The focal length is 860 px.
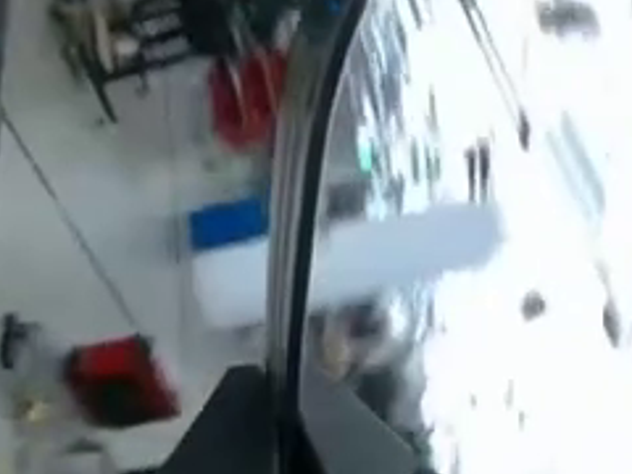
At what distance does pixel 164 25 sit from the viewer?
17.518ft

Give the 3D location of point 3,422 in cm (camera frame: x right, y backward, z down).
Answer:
(-112.4, -293.3, 67.1)

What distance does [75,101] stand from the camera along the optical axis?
4.791m

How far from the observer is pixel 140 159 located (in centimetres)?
569.6

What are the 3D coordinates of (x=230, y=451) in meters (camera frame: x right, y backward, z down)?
(-0.008, -0.080, 0.020)

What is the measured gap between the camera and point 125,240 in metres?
5.039

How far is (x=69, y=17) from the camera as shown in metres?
4.999

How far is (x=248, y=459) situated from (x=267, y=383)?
0.019m

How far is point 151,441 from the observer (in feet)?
12.418

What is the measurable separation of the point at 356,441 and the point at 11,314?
339.0 cm

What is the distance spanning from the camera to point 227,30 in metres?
5.367

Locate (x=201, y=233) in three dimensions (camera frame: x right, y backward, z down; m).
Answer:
(-0.747, -5.452, -0.023)

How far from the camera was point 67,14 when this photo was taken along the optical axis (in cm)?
498.0

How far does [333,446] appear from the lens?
8.1 cm
